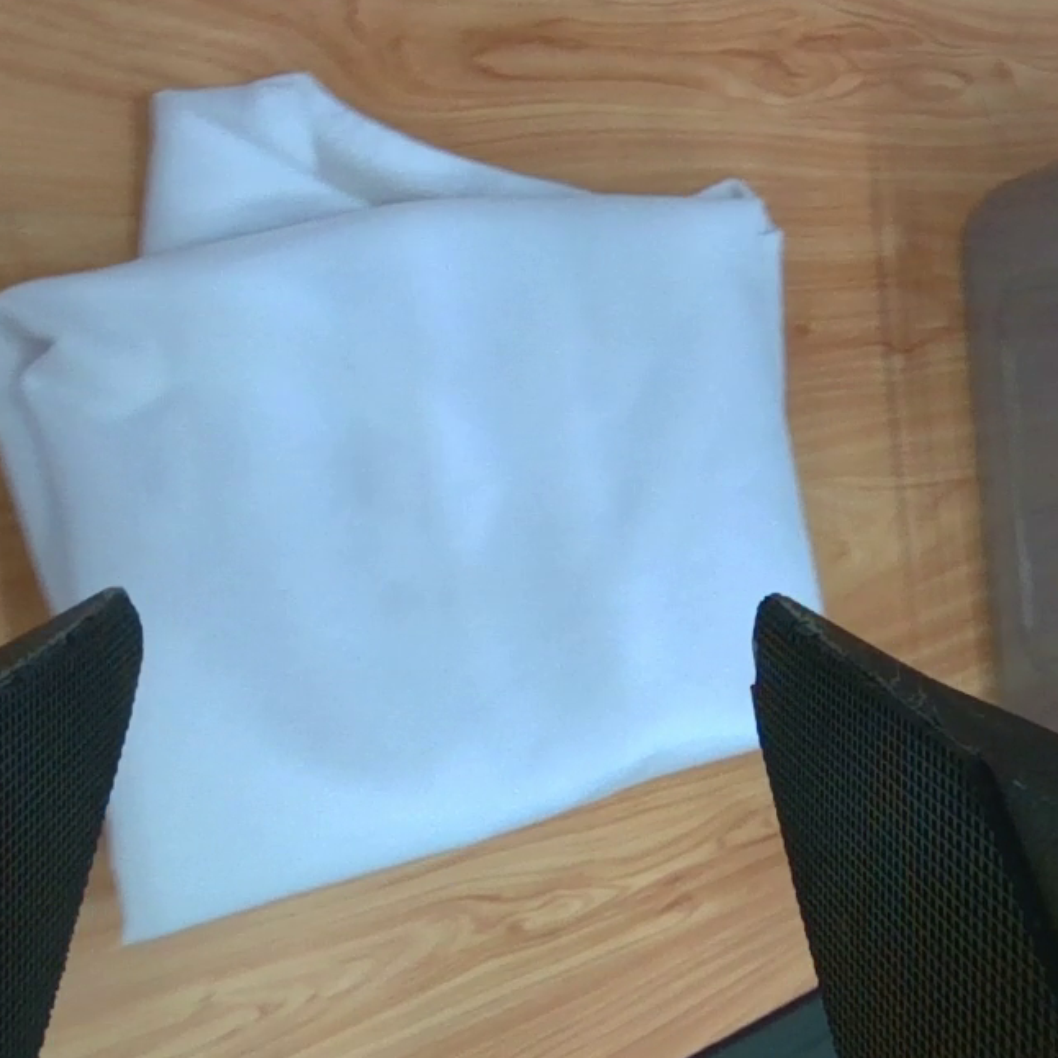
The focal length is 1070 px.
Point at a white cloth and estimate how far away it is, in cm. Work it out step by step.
Position in the image: (387, 426)
Opposite edges: (315, 82), (518, 826)
Apparent span = √((518 − 315)² + (826 − 82)²) = 771 px
Physical span ≈ 22.4 cm
Distance from the camera = focal length × physical span / apparent span = 1070 × 22.4 / 771 = 31.1 cm
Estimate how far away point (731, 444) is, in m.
0.36
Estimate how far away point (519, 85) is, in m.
0.35
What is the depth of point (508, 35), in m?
0.35
